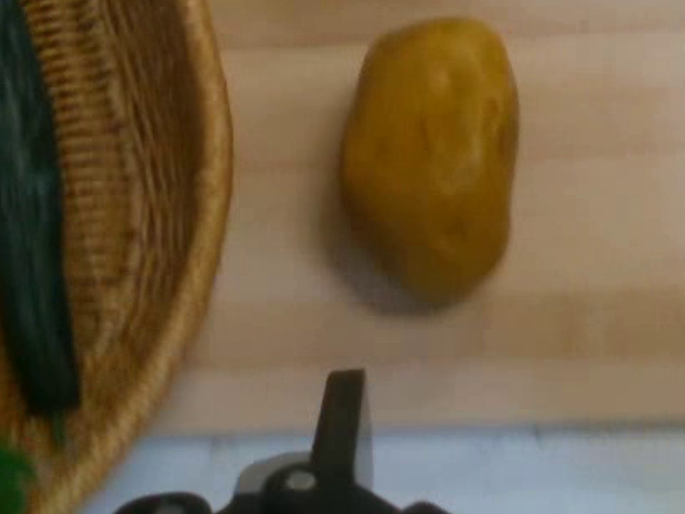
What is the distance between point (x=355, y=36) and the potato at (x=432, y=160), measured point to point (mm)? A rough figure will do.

86 millimeters.

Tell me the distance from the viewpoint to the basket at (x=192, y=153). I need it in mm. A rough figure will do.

349 millimeters.

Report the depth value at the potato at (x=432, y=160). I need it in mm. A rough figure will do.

317 millimeters.

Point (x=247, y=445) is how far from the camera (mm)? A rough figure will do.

352 millimeters.

